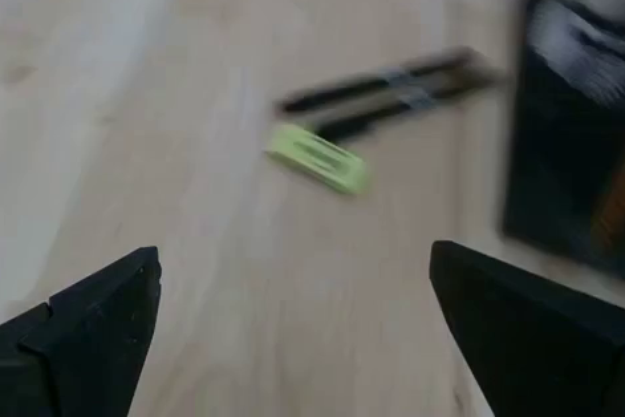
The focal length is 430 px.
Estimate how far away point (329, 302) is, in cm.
19.6
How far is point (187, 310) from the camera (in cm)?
18.4
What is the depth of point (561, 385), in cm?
6.6
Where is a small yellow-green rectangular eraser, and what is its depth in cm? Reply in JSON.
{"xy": [299, 149], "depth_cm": 22.5}
